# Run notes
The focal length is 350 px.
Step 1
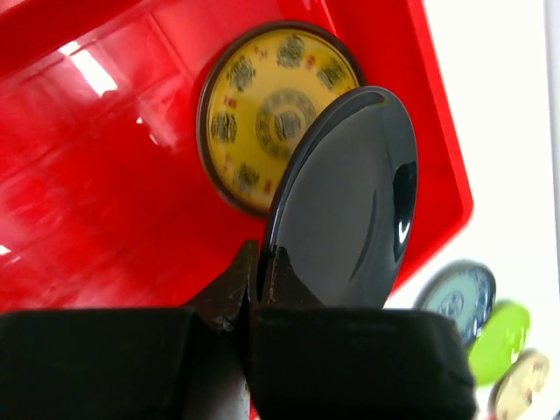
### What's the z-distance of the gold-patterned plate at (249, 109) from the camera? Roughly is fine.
253 millimeters

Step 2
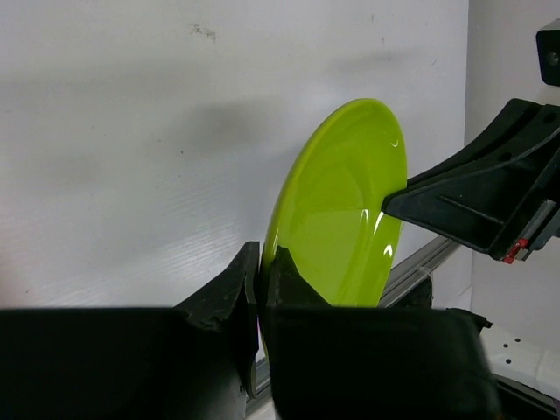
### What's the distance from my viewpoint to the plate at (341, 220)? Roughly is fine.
209 millimeters

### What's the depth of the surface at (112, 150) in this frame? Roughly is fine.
288 millimeters

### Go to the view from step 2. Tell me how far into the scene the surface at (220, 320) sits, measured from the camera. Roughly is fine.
67 millimeters

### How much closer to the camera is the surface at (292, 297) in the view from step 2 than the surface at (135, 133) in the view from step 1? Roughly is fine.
144 millimeters

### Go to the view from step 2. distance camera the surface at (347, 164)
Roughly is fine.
198 millimeters

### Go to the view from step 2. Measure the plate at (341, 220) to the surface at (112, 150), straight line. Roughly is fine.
204 millimeters

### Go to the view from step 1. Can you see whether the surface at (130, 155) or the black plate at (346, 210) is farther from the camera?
The surface at (130, 155)

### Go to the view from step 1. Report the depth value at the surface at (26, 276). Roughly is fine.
226 millimeters

